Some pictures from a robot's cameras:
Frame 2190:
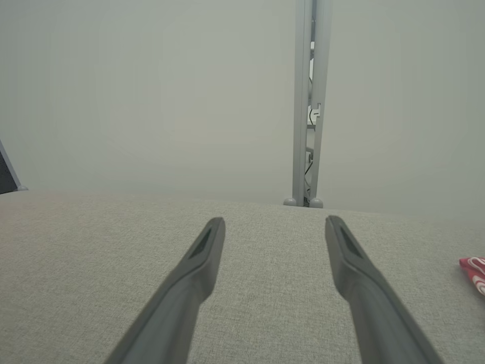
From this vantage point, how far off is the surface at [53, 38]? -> Roughly 69.2 cm.
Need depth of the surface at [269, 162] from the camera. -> Roughly 69.1 cm.
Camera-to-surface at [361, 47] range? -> Roughly 53.2 cm.
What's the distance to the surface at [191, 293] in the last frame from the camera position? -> Roughly 7.3 cm.
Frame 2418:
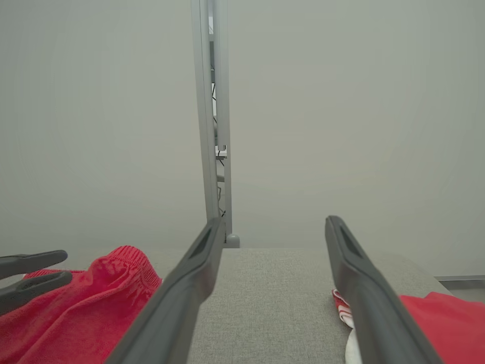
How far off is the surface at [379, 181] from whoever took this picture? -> Roughly 67.3 cm.
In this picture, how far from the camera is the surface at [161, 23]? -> Roughly 58.1 cm.
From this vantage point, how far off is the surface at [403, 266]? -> Roughly 38.0 cm.
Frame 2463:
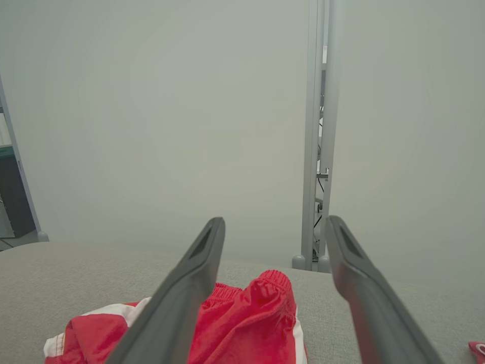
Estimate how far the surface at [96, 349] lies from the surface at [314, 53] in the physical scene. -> Roughly 65.8 cm.
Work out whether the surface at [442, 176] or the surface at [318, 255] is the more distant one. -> The surface at [318, 255].
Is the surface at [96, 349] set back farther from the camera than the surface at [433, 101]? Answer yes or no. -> No.
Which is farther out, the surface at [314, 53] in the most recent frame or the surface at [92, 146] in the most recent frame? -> The surface at [92, 146] in the most recent frame.
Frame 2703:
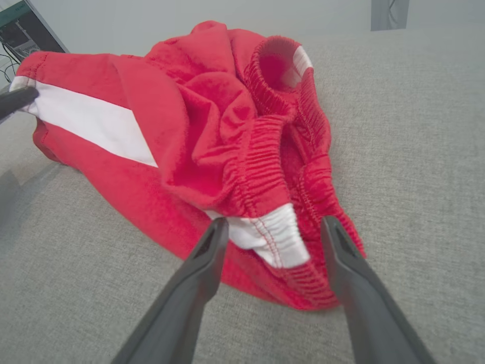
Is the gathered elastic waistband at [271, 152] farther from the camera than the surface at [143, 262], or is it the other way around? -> The surface at [143, 262].
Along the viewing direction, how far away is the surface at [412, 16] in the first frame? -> Roughly 47.8 cm.
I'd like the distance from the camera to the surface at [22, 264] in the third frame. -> Roughly 48.9 cm.
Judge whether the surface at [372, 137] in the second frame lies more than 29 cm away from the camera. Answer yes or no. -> Yes.
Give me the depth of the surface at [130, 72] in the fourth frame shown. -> Roughly 17.8 cm.
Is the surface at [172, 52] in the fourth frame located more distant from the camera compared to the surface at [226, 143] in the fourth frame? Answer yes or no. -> Yes.
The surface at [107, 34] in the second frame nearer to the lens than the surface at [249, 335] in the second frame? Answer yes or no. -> No.
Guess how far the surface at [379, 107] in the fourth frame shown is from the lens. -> Roughly 16.2 cm.
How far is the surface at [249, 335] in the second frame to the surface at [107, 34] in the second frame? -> Roughly 66.7 cm.
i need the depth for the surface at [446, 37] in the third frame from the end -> Roughly 55.0 cm.
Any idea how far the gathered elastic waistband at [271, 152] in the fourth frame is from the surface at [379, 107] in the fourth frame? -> Roughly 10.3 cm.
